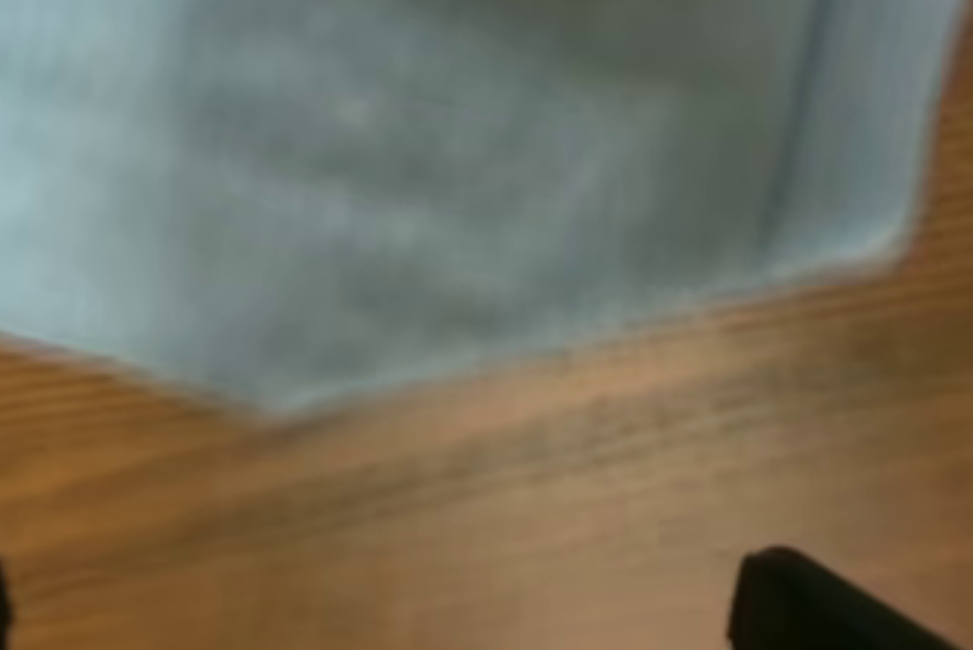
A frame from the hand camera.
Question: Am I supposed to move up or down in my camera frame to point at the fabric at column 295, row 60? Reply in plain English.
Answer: Up in the wrist-cam view.

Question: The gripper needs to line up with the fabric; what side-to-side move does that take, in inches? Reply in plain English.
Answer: Maybe 0.4 inches left.

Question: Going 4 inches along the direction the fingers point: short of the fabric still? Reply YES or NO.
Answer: NO.

